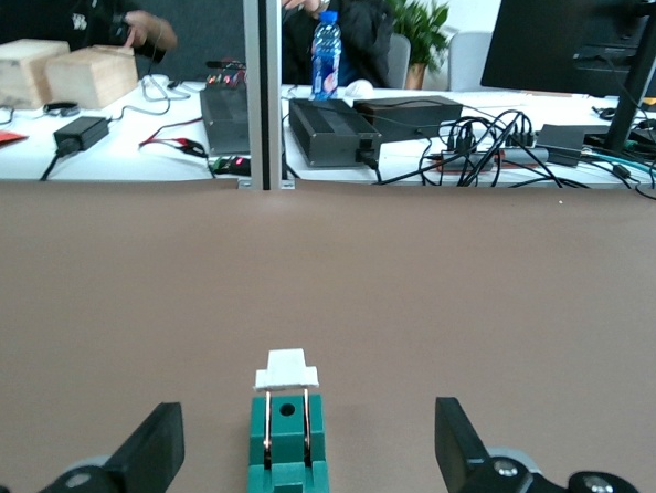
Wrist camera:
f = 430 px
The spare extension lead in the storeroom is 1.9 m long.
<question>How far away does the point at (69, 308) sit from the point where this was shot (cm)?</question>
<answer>roughly 37.1 cm</answer>
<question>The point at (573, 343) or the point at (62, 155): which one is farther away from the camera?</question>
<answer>the point at (62, 155)</answer>
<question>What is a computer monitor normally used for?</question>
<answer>Displaying images from a computer</answer>
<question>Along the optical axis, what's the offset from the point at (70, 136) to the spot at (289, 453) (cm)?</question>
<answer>roughly -45.6 cm</answer>
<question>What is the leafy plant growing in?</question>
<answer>A brown pot</answer>
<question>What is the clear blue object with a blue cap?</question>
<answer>A water bottle</answer>
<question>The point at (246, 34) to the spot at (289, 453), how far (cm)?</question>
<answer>roughly 43.5 cm</answer>
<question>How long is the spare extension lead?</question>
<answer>1.9 m</answer>
